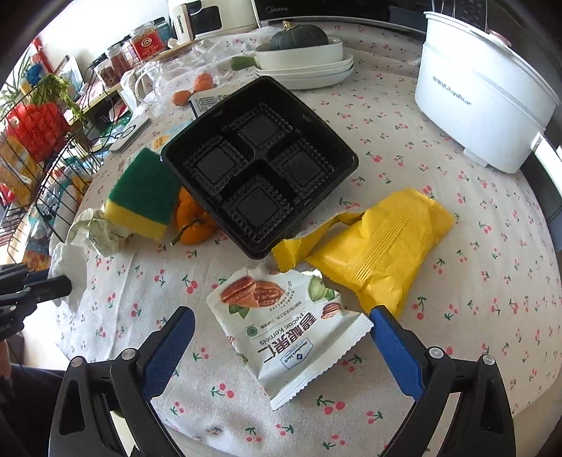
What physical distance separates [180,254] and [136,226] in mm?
49

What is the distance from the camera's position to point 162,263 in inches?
7.15

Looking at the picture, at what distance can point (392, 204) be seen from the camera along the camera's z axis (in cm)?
14.5

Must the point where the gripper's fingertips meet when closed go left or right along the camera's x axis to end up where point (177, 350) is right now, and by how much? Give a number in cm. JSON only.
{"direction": "left", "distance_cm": 5.2}

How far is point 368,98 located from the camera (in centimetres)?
25.4

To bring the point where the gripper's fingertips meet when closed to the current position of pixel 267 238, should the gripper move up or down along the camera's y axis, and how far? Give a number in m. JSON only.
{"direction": "up", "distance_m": 0.043}

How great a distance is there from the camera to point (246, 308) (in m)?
0.14

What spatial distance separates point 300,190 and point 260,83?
10.1cm

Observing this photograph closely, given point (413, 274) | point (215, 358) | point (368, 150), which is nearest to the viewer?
point (413, 274)

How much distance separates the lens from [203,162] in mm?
148

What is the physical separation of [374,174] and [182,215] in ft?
0.59

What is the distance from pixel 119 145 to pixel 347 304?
1.449ft

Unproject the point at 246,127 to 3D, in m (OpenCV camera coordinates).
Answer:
(-0.029, -0.099, 0.156)

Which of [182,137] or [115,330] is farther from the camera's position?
[115,330]

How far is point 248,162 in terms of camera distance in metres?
0.15

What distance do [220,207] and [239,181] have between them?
0.078 feet

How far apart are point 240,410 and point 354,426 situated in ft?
0.26

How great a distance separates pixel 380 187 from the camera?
0.18 meters

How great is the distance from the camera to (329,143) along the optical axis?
0.16 m

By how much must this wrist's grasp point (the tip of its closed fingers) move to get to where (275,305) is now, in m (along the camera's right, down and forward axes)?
(-0.006, 0.003, 0.014)

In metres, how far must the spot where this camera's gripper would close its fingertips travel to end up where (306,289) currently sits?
0.02

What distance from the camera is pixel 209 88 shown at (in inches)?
12.52

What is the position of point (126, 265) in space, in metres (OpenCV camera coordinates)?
(-0.166, 0.020, 0.187)

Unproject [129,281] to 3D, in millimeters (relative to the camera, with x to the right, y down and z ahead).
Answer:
(-155, 34, 179)

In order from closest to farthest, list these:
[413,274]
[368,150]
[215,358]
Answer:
[413,274] → [215,358] → [368,150]

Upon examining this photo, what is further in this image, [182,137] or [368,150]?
[368,150]
